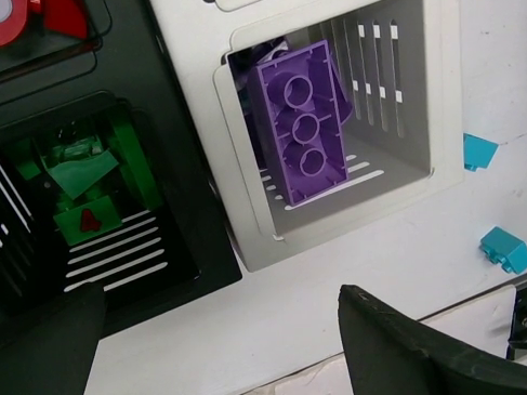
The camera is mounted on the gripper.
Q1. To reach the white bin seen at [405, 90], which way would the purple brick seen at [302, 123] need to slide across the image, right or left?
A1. right

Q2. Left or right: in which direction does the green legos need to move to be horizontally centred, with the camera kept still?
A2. right

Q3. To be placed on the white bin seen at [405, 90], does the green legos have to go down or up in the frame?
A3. up

